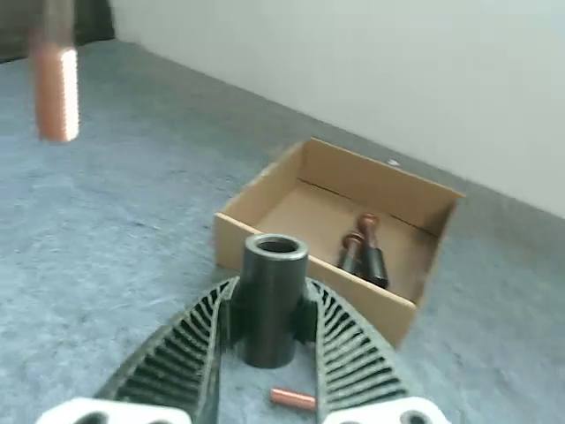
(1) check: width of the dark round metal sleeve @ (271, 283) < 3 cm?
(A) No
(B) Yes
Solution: B
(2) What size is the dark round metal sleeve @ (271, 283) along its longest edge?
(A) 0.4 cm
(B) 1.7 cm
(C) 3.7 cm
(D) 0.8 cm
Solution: C
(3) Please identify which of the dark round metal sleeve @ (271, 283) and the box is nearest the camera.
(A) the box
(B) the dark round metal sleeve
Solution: B
